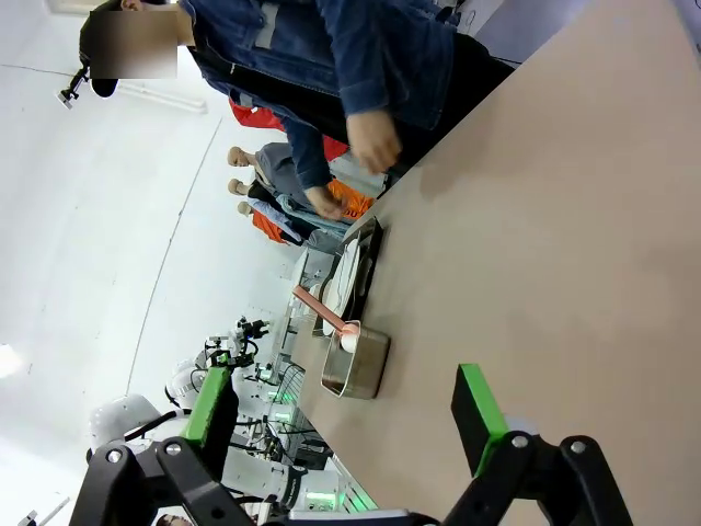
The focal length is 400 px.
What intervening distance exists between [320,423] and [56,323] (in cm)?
350.8

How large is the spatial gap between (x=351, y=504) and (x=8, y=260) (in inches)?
155.97

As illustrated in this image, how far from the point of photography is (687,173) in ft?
0.624

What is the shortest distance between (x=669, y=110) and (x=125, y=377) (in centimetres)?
407.6

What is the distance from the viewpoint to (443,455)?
0.374 metres

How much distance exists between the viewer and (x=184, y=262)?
361.5cm

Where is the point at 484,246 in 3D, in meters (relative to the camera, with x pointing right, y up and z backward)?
(0.152, 0.028, -0.438)

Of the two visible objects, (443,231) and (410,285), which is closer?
(443,231)

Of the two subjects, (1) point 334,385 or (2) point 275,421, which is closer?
(1) point 334,385

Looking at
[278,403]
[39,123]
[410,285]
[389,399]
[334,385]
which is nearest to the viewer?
[389,399]

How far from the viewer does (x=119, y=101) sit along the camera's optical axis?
341.5 cm

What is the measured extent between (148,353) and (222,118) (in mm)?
2521

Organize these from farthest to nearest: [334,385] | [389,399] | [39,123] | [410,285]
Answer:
[39,123]
[334,385]
[410,285]
[389,399]

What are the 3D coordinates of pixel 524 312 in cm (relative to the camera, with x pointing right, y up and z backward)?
(15.5, -3.8, -33.5)

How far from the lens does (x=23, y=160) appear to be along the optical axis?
2930mm

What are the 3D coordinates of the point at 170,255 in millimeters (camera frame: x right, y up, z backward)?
(-1756, 139, -3563)

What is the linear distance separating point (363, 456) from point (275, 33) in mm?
764

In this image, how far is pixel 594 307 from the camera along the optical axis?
0.254 meters

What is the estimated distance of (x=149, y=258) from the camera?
11.393ft

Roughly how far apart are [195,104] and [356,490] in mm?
4023

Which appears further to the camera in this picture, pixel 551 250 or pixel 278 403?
pixel 278 403

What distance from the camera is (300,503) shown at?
0.933 m

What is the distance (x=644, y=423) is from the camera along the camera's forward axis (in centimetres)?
17.8
